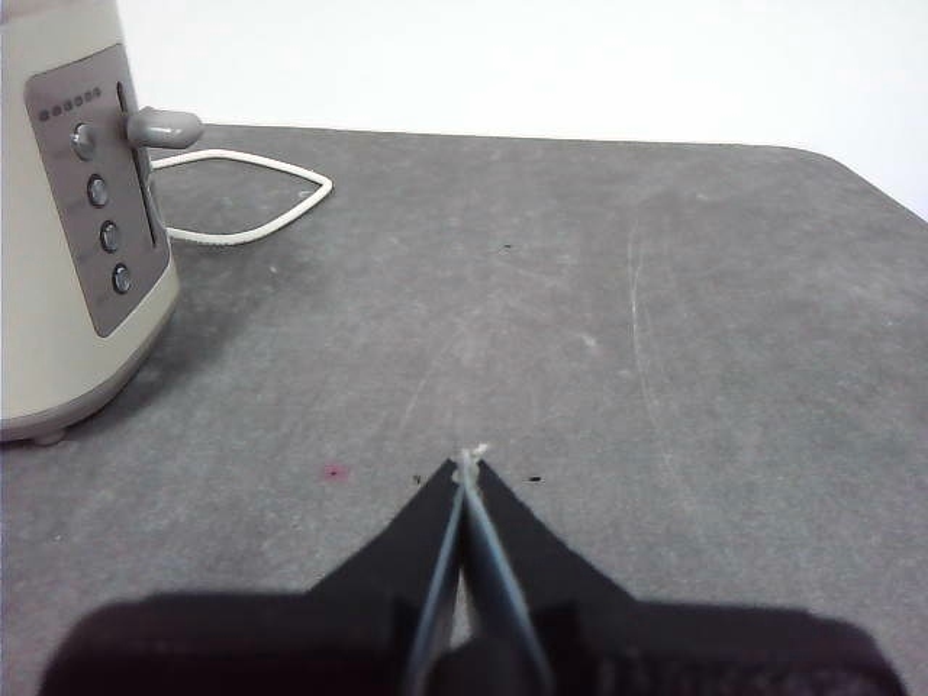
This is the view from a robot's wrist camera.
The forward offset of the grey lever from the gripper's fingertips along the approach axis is 0.191m.
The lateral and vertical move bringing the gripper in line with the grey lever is 0.143m to the left and 0.058m up.
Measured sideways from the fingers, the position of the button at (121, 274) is 0.159m to the left.
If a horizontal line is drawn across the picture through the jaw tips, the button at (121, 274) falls above it.
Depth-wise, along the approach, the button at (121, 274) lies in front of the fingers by 0.172m.
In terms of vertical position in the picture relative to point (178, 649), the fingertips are further up.
